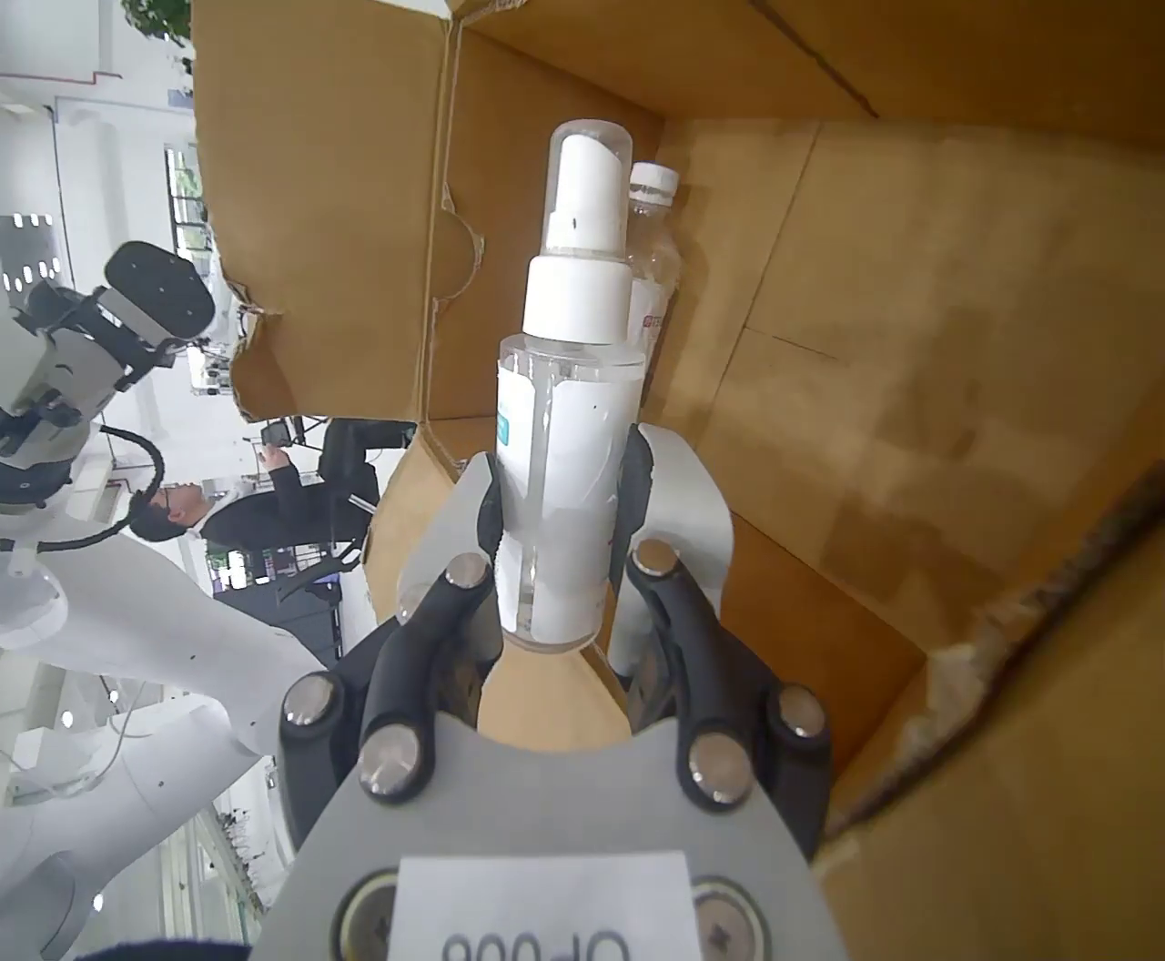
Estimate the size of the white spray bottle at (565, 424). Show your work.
True size ≈ 13.5 cm
Endpoints: (545, 651), (594, 120)
Size in pixels = √((594 − 545)² + (651 − 120)²) = 533 px
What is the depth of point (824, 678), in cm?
19.2
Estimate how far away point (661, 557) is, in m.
0.082
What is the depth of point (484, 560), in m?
0.088
